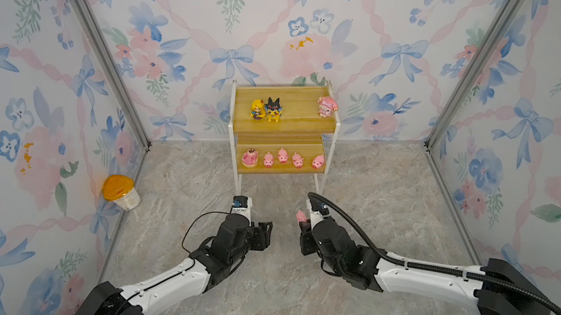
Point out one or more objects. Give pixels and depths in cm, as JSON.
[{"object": "pink toy with blue bow", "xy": [327, 105], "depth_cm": 78.8}, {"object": "yellow bear toy", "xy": [258, 109], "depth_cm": 80.2}, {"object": "black yellow duck toy", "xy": [273, 109], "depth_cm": 77.9}, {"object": "pink bear toy on cookie", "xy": [250, 158], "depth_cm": 92.7}, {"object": "pink pig toy lying", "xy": [297, 161], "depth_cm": 93.0}, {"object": "wooden two-tier shelf", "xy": [289, 130], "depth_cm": 80.3}]
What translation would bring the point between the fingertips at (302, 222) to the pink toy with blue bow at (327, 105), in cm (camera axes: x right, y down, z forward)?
5.9, -32.0, -5.9
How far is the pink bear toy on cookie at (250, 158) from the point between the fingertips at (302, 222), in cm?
25.5
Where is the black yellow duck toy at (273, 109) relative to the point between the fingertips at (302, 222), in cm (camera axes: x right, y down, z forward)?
-8.2, -30.7, -6.8
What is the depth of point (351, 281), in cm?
62.1
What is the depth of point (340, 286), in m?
0.87
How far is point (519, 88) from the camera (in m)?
0.83
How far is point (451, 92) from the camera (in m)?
1.08
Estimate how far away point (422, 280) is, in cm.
51.8
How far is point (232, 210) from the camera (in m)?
0.75
